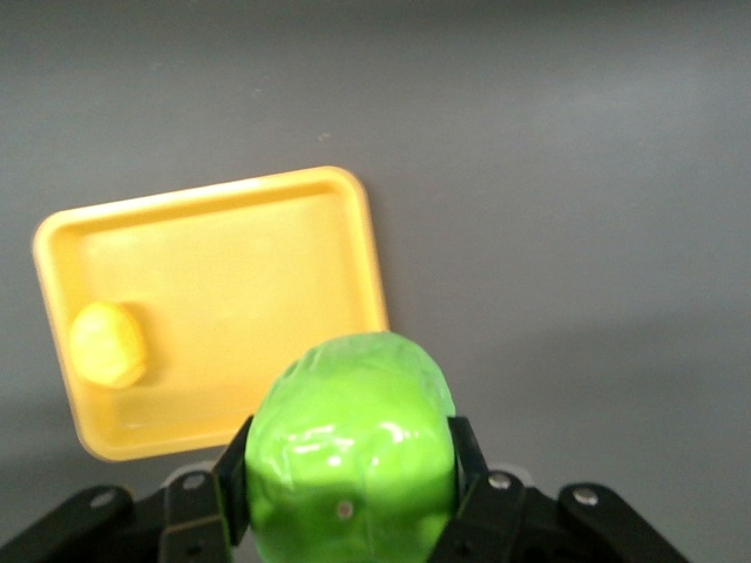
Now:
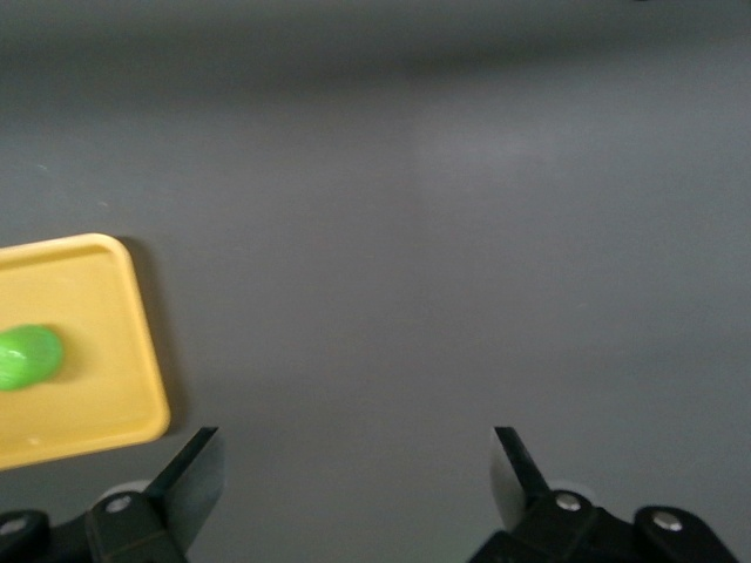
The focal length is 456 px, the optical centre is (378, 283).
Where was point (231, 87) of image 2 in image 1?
out of view
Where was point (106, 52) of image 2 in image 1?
out of view
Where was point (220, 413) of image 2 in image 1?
hidden
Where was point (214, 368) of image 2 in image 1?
[438, 336]
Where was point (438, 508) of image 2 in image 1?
[686, 509]
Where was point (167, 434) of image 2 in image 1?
hidden
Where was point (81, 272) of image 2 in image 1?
[292, 217]
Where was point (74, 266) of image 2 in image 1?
[284, 210]
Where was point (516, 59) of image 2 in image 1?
out of view
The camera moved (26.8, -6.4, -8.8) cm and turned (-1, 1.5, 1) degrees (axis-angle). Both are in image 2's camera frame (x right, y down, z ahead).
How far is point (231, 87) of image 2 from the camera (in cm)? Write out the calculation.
Same point in image 1: out of view, so can't triangulate
Depth by eye ~ 54.9 cm
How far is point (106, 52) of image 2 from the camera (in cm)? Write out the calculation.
Same point in image 1: out of view, so can't triangulate
Depth by eye ~ 53.8 cm
